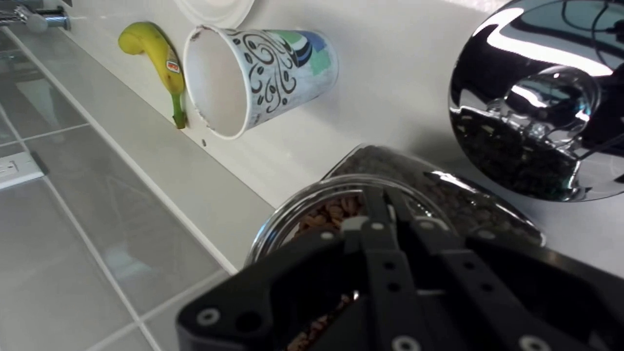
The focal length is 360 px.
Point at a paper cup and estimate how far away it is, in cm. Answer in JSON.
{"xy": [256, 71], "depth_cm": 25.3}
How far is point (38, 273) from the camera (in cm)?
38.2
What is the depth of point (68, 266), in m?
0.393
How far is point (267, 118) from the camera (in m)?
0.286
